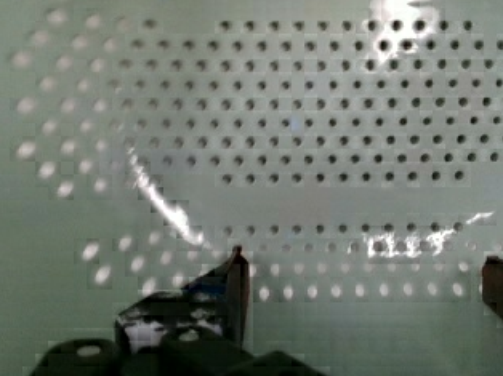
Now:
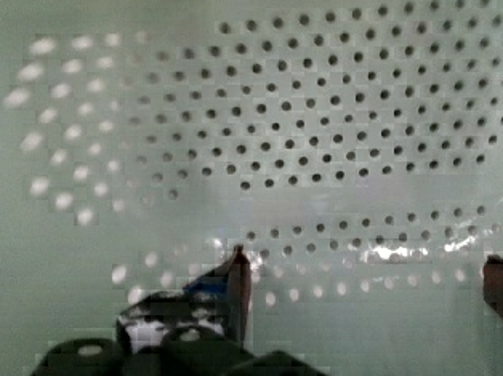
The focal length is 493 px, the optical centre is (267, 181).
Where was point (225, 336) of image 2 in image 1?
on the gripper
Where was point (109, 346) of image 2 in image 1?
on the gripper
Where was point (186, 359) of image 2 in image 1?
on the gripper
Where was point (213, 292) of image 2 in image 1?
on the gripper
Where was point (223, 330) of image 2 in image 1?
on the gripper
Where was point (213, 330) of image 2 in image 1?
on the gripper
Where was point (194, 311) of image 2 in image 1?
on the gripper
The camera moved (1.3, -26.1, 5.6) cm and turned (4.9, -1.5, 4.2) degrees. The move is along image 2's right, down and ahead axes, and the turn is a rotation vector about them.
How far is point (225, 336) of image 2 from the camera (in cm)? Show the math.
Same point in image 1: it moves with the camera, so can't triangulate
Estimated depth ≈ 10.7 cm
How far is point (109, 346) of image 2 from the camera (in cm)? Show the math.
Same point in image 1: it moves with the camera, so can't triangulate
Estimated depth ≈ 9.7 cm
